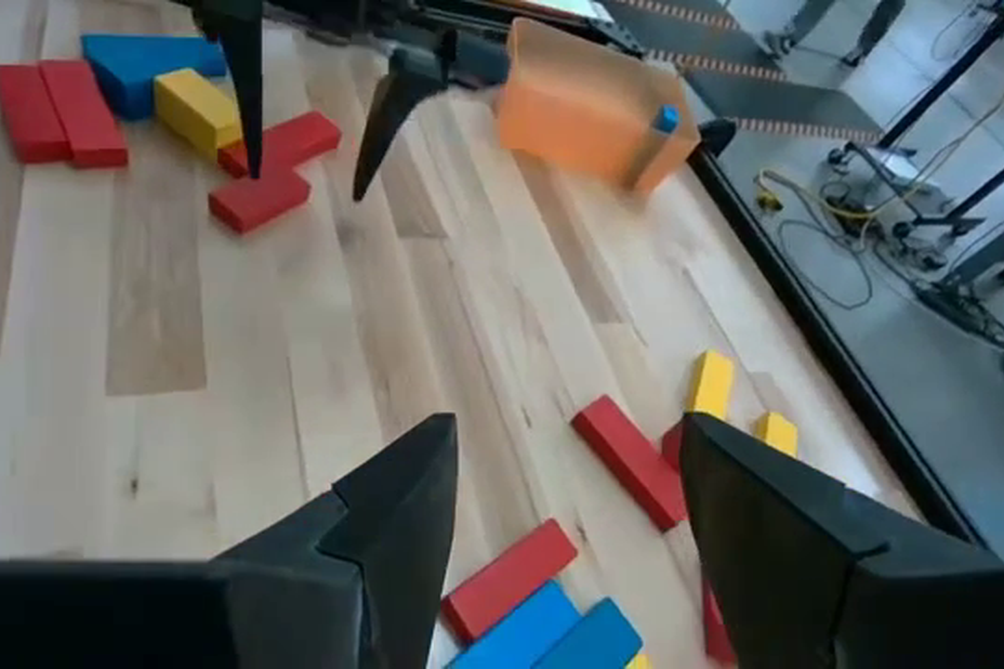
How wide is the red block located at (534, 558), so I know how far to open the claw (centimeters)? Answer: 2.3 centimetres
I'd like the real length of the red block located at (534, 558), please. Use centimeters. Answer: 7.6 centimetres
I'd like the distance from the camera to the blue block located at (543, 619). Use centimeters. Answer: 29.6 centimetres
